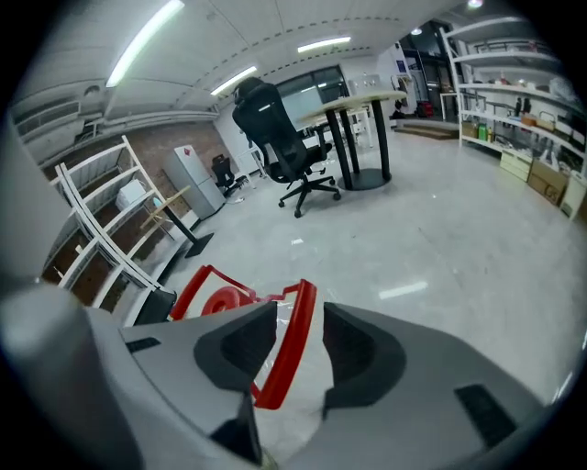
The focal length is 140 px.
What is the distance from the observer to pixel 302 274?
77.1 cm

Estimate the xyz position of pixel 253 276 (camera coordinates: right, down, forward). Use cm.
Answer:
(-30.6, 27.5, 89.9)

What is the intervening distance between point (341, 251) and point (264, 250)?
59.7 cm

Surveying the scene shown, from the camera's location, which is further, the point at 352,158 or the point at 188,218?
the point at 188,218

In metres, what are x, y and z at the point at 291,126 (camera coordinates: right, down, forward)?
(-0.050, -0.760, 0.807)

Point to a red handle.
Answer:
[292,341]

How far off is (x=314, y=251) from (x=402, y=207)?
27.76 inches

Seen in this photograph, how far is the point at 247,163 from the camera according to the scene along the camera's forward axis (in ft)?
15.654

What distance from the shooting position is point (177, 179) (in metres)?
2.139

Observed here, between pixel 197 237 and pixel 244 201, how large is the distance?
1047mm

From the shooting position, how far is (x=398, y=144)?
196.9cm

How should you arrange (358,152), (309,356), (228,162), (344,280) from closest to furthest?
(309,356) < (344,280) < (358,152) < (228,162)

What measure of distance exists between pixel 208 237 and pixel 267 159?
1.411 meters

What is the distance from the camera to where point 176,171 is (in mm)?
2029

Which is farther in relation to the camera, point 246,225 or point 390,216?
point 246,225

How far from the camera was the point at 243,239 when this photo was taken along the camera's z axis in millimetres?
1353

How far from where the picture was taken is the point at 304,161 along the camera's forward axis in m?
0.942

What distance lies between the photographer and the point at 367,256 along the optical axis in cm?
69.2
